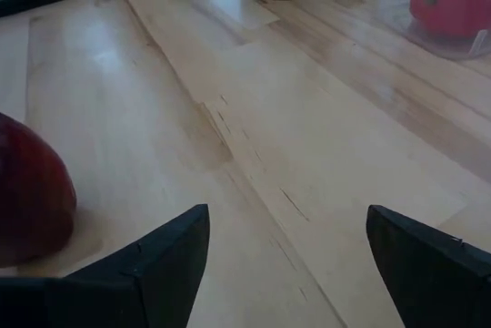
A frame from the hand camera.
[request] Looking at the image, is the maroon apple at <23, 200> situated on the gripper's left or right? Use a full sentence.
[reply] To bring the tool in line with the maroon apple at <23, 200>, nudge it left.
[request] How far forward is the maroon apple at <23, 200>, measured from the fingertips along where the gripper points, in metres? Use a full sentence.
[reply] The gripper's remaining advance to be level with the maroon apple at <23, 200> is 0.027 m.
